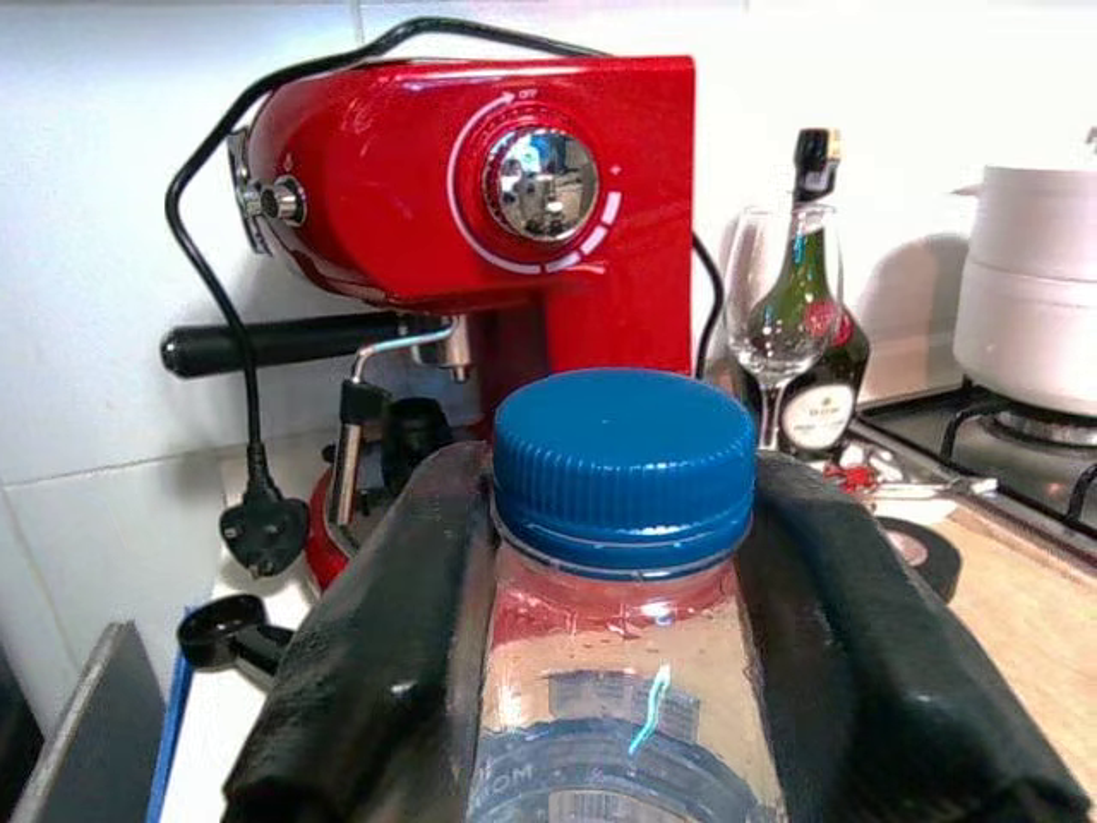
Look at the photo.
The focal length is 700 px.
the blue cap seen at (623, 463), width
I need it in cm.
roughly 2.9 cm
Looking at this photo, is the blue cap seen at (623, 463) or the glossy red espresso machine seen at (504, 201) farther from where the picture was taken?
The glossy red espresso machine sits farther back.
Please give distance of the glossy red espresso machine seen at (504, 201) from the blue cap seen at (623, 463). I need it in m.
Approximately 0.244 m.
